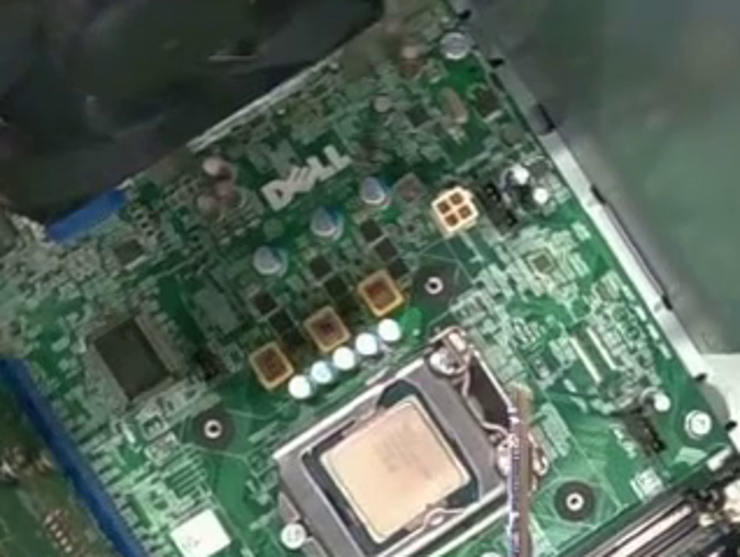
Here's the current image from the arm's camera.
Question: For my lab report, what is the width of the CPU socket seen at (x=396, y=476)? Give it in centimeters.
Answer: Around 6.5 centimeters across.

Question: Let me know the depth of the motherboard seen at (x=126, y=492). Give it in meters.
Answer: 0.260 meters from the camera.

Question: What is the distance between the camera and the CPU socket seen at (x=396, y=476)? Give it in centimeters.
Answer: I'd estimate 26.0 centimeters.

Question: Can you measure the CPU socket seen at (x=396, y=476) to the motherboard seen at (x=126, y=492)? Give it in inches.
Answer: Close to 3.0 inches.

